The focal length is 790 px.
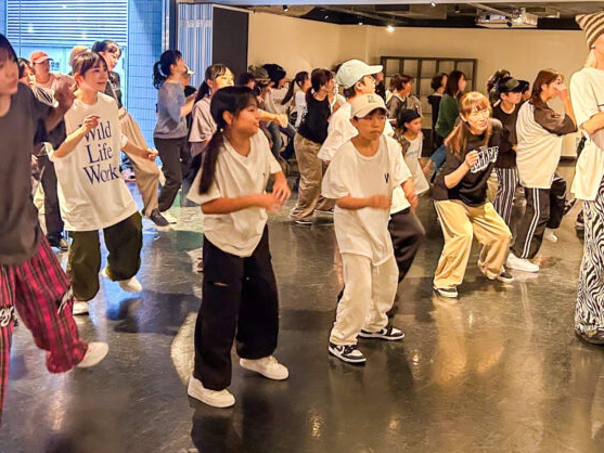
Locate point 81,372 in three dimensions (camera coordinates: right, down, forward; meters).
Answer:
(-1.09, 0.71, 4.04)

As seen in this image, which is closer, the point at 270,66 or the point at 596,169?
the point at 596,169

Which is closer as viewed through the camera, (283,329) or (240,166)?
(240,166)

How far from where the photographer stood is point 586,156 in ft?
14.6

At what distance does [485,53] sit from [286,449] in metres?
15.9

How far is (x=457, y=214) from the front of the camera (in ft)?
17.8

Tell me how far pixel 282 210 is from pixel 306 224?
956 mm

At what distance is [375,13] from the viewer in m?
16.8

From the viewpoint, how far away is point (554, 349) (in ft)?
14.9

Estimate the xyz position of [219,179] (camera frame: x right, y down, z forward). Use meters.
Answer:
(-0.36, -0.21, 3.46)

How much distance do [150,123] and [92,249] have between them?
8944 millimetres

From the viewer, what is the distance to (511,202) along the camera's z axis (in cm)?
621

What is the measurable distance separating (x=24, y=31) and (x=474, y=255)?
7.74 meters

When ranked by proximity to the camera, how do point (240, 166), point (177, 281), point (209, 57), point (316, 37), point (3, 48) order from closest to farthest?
point (3, 48), point (240, 166), point (177, 281), point (209, 57), point (316, 37)

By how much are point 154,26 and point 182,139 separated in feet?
18.9

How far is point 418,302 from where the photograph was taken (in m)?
5.41

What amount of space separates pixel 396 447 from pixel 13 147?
190 cm

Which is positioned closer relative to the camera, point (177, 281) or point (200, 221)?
point (177, 281)

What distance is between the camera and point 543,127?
5725mm

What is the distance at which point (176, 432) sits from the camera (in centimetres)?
339

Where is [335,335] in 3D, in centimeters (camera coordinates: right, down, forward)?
(18, 57, 425)

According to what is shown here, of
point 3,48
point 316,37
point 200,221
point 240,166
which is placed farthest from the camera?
point 316,37

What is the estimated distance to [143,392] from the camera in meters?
3.79
